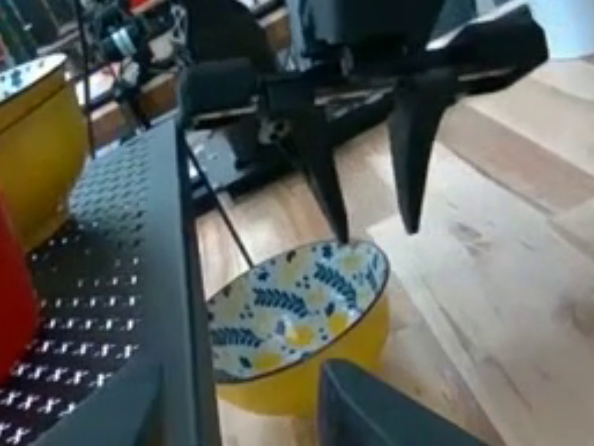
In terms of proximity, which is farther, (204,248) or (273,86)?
(204,248)

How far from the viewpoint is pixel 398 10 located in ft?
1.197

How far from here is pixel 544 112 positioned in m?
0.570

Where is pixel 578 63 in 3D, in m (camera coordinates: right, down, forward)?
(0.213, -0.121, 0.620)

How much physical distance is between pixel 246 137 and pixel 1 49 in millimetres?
3834

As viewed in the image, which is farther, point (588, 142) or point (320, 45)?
point (588, 142)

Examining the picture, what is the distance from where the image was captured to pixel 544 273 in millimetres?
396

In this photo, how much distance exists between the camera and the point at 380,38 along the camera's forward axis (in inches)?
14.71

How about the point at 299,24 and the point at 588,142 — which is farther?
the point at 588,142

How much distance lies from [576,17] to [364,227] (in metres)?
0.248

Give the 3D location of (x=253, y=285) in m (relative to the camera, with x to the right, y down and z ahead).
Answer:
(-0.027, 0.037, 0.444)

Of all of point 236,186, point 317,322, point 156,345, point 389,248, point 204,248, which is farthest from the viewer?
point 236,186

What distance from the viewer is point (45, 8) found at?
4083 mm

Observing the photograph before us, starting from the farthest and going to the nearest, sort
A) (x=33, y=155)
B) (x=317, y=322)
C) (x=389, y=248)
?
(x=389, y=248) → (x=317, y=322) → (x=33, y=155)

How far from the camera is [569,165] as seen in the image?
48.4 centimetres

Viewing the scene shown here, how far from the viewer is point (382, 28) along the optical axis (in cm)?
36.6

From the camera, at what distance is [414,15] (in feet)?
1.213

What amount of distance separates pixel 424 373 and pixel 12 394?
0.225m

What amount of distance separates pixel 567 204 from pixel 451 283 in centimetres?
8.2

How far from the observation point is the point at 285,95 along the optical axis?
39.0 centimetres

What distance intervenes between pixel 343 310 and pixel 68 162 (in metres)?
0.176

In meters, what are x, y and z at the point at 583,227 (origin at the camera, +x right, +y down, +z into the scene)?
(0.148, 0.003, 0.419)

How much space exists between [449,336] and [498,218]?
10.8 centimetres
